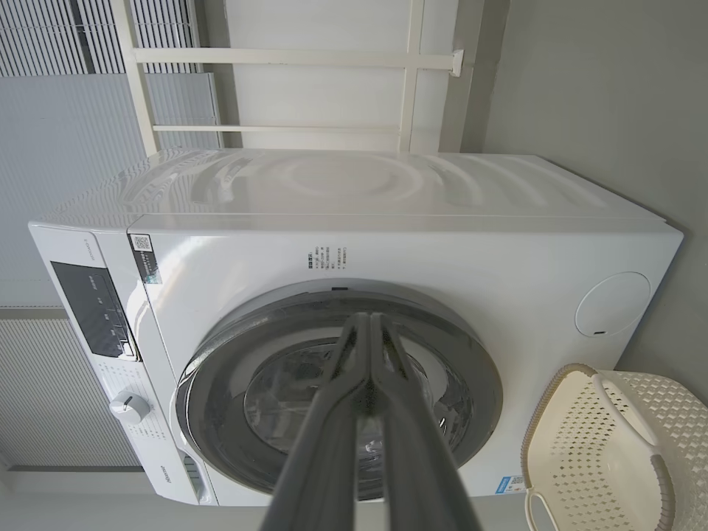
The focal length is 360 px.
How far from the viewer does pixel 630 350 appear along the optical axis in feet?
1.752

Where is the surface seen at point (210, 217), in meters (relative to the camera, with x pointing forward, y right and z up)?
(0.431, -0.169, 0.056)

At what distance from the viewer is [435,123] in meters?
1.142

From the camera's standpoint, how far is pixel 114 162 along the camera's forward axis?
1.128 meters

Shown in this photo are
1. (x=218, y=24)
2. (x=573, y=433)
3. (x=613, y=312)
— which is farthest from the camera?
(x=218, y=24)

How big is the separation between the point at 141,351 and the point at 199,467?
0.261 metres

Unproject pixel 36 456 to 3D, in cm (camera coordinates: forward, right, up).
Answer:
(175.3, -158.2, -95.5)

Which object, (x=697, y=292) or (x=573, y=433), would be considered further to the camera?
(x=573, y=433)

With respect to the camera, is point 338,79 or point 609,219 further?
point 338,79

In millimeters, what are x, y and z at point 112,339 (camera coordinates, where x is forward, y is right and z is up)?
(474, -317, -98)

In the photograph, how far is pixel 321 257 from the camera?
1.370 feet

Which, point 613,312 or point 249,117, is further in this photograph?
point 249,117

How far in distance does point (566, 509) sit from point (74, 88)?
1.519 m

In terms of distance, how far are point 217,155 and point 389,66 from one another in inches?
23.40

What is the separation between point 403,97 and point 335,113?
20.6cm

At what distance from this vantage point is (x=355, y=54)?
0.980 metres

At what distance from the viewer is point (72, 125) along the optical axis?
1.071m

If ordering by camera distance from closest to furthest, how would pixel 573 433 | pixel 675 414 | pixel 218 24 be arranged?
pixel 675 414 → pixel 573 433 → pixel 218 24

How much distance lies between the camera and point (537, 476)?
576 millimetres

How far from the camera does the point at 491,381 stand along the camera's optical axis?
0.466 meters

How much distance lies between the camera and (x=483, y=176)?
1.920 feet

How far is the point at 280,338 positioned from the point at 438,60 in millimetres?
927

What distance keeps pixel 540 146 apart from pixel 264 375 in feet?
2.427
